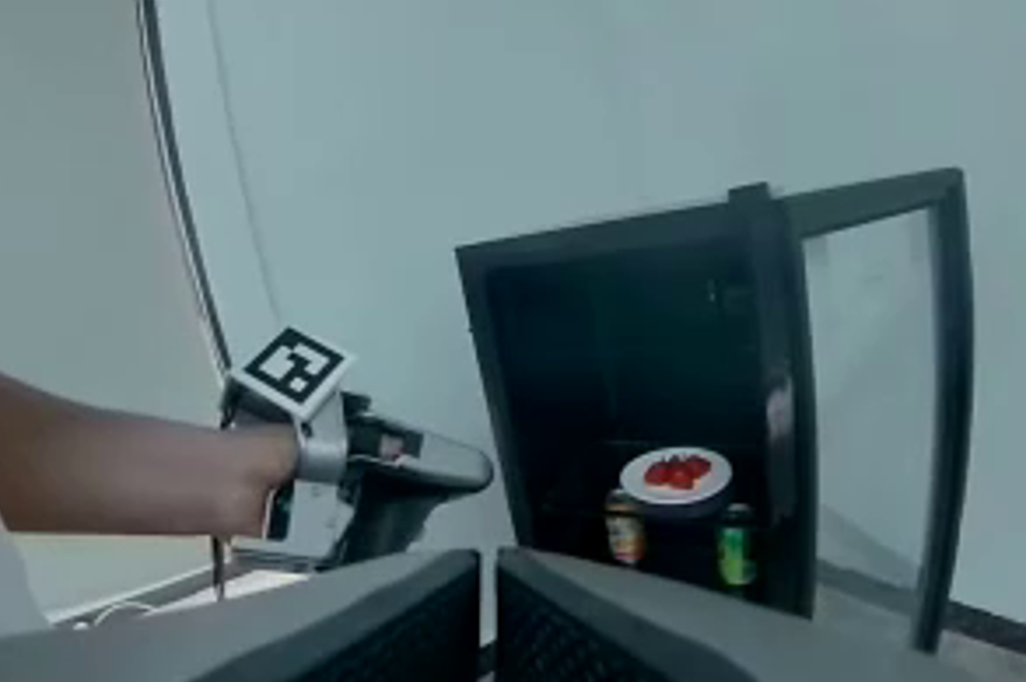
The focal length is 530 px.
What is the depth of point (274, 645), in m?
0.066
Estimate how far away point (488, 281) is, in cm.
67.4
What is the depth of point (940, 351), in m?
0.620
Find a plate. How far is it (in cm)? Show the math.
Pixel: (639, 491)
Edge pixels: (621, 477), (730, 477)
Apparent size = 730 - 621 = 109 px
Real size: about 15.6 cm
Distance = focal length * real size / apparent size = 530 * 15.6 / 109 = 75.9 cm
